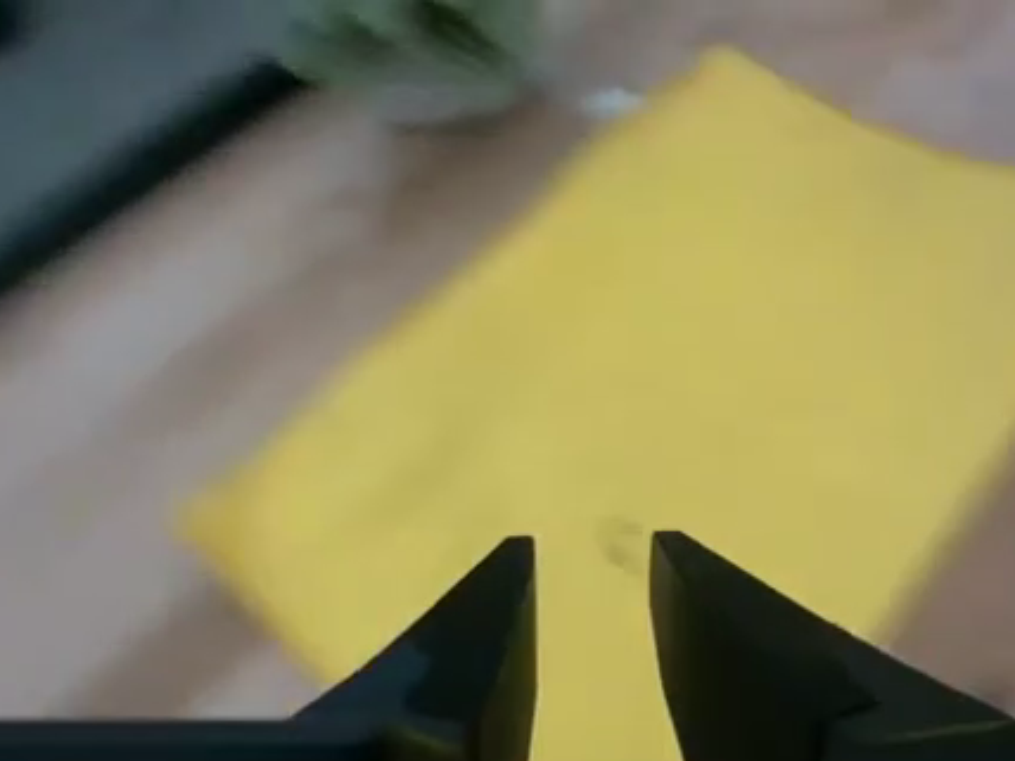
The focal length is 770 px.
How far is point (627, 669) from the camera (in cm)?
22.6
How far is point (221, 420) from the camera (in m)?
0.30
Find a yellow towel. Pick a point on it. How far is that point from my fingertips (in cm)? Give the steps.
Where the fingertips would meet: pixel (587, 568), depth ≈ 11.0 cm
Yellow towel: pixel (743, 356), depth ≈ 27.4 cm
Ahead = object depth - fingertip depth = 27.4 - 11.0 = 16.4 cm
Right of the fingertips ≈ 7.1 cm
Down from the fingertips ≈ -4.7 cm
Distance = √(ahead² + right² + down²) = √(16.4² + 7.1² + (-4.7)²) = 18.5 cm
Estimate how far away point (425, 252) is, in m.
0.33
